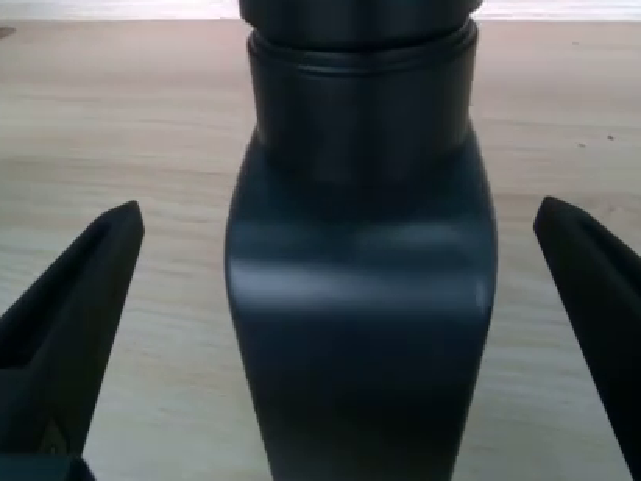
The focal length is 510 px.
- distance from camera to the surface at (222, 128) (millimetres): 257
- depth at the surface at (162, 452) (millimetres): 136
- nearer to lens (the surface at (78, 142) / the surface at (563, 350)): surface at (563, 350)
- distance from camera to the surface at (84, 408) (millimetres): 86
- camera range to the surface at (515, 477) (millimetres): 125
